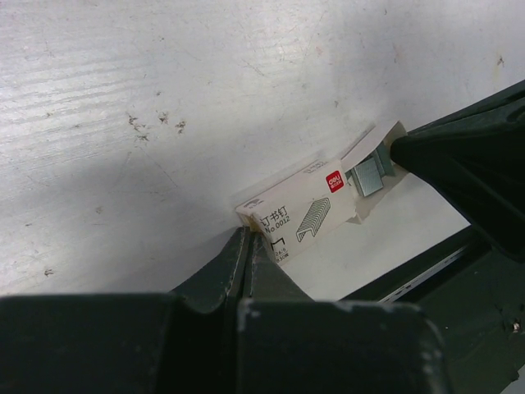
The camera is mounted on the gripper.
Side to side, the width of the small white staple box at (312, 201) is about 3.1 centimetres.
